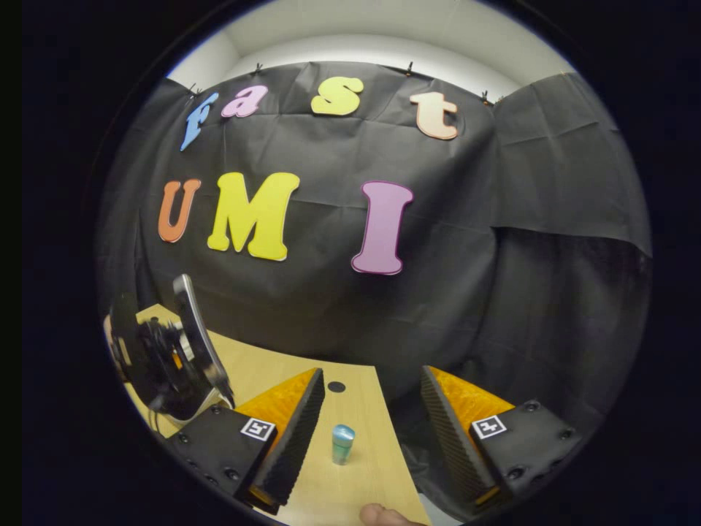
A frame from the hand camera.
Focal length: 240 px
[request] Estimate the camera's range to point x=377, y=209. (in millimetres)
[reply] 748 millimetres
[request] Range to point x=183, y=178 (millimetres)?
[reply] 708 millimetres
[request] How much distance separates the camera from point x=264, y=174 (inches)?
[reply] 29.4 inches
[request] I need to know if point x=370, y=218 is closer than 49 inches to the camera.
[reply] Yes
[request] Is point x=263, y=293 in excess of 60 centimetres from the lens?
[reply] Yes
